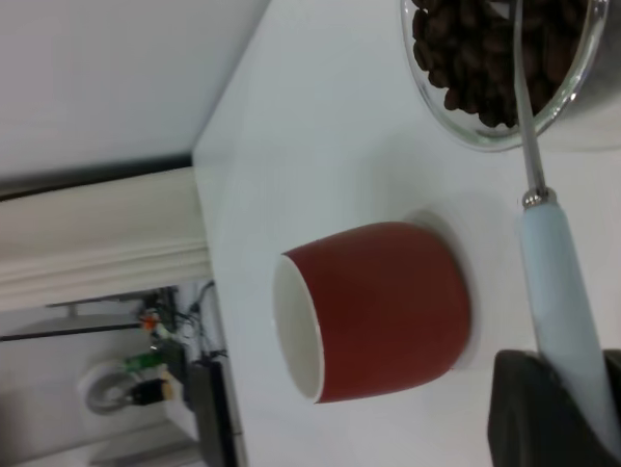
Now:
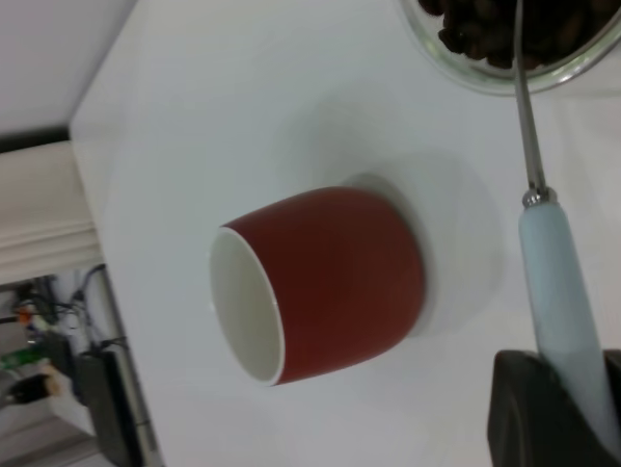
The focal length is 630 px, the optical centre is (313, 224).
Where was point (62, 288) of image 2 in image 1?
[182, 300]
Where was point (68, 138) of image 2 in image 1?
[191, 165]
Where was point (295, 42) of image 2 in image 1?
[370, 90]
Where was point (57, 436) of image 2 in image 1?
[170, 439]
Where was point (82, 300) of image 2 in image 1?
[197, 312]
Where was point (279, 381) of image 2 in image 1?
[321, 399]
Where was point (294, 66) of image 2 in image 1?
[368, 111]
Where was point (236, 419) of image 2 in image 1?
[311, 438]
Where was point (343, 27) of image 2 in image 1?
[408, 80]
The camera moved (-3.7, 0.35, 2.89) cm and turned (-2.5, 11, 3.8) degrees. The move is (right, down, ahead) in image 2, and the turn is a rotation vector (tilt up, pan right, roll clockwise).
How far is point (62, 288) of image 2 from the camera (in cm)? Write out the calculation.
Match in image 1: (182, 300)
Lens distortion: small
Without the rotation = (182, 300) rotated by (2.5, -11, -3.8) degrees = (55, 289)
Shift in x = 55 − 62 = -7 px, too small to triangulate
Depth ≈ 156.9 cm
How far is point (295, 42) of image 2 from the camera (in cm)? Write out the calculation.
Match in image 1: (370, 90)
Lens distortion: small
Without the rotation = (370, 90) rotated by (2.5, -11, -3.8) degrees = (239, 61)
Shift in x = 239 − 295 = -56 px
Pixels from centre = 239 − 313 = -74 px
Depth = (focal length × move right − pixels from centre × move ahead) ÷ shift = (630 × (-3.7) − (-74) × 2.89) ÷ (-56) = (-2331 − (-213.86)) ÷ (-56) = -2117.14 ÷ (-56) = 37.8 cm
